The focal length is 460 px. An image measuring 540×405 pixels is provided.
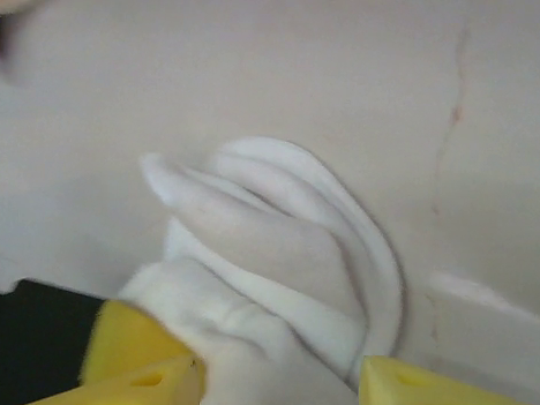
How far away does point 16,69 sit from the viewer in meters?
0.223

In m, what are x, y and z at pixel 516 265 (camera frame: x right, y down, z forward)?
(0.056, 0.014, 0.101)

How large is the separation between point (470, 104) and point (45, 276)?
25.2cm

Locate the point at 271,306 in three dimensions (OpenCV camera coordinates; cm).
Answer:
(0.1, 3.4, 14.7)

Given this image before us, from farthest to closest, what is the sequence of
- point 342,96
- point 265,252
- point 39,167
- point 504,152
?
point 39,167
point 265,252
point 342,96
point 504,152

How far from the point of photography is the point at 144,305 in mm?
146

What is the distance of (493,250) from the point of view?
10.4 centimetres

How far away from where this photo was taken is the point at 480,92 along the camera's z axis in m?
0.097

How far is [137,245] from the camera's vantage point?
0.643ft

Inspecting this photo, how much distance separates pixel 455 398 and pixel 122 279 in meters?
0.171

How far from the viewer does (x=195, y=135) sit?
15.6 centimetres

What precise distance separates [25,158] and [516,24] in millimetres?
236

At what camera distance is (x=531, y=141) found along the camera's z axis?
94mm

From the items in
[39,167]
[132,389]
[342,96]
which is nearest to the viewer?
[132,389]

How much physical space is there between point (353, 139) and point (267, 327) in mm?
64

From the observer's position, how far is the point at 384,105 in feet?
0.366

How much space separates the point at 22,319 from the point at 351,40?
0.121m

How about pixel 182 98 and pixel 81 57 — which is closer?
pixel 182 98

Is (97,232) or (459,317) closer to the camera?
(459,317)

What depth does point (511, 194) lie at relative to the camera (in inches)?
3.88

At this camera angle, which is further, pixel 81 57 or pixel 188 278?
pixel 81 57

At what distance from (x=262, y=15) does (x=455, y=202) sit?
7.2 cm

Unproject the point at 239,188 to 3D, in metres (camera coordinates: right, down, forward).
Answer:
(-0.010, -0.004, 0.147)
